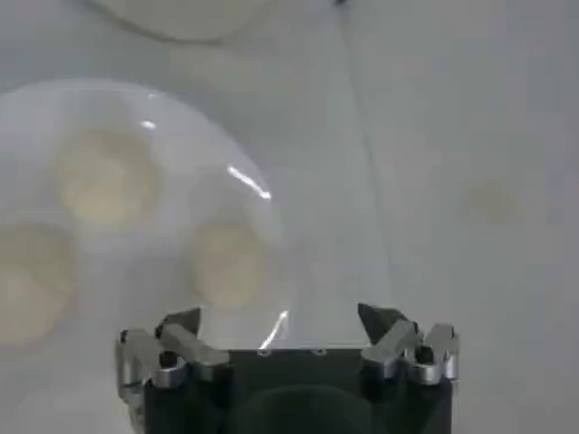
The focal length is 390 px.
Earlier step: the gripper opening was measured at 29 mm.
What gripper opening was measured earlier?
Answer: The gripper opening was measured at 29 mm.
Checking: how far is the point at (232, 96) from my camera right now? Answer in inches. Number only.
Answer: 16.8
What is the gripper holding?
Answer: The gripper isn't holding anything.
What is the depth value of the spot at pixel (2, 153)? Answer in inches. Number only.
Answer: 10.1
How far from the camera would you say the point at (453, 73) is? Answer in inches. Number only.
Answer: 18.3
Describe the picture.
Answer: An open, empty black-and-silver gripper is over a pale surface, with a white plate holding three pale, round, dough-like pieces on the left.
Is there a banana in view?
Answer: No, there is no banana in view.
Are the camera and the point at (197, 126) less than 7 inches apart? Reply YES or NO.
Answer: NO
